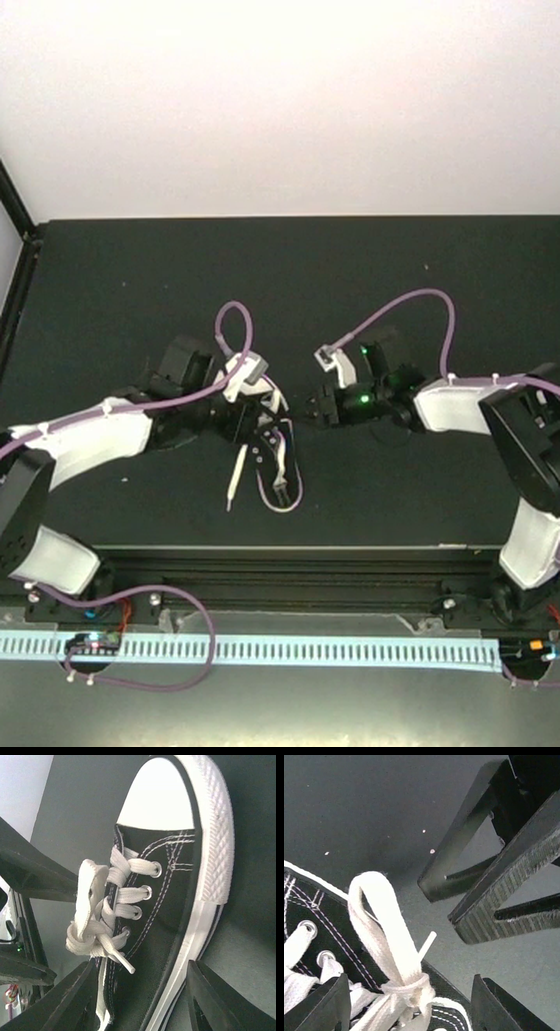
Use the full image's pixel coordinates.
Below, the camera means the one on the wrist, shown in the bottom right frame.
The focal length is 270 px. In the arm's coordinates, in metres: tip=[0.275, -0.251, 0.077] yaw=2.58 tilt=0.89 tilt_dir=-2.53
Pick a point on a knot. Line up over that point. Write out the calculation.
Knot: at (411, 990)
Spot straight below the gripper: (394, 992)
Offset right in the picture ≈ 0.006 m
Offset up in the picture ≈ 0.000 m
Picture right, in the arm's axes = (cos(yaw), sin(yaw)) = (cos(2.58), sin(2.58)) = (-0.846, 0.533)
Picture up, in the arm's axes = (-sin(yaw), cos(yaw)) = (-0.533, -0.846)
Move = offset right × picture right + offset up × picture up = 0.006 × (-0.846, 0.533) + 0.000 × (-0.533, -0.846) = (-0.005, 0.003) m
New position = tip + move = (0.275, -0.251) + (-0.005, 0.003) = (0.270, -0.248) m
Distance to move = √((-0.005)² + 0.003²) = 0.006 m
Lined up before the move (within 0.02 m)? 0.006 < 0.02, so yes
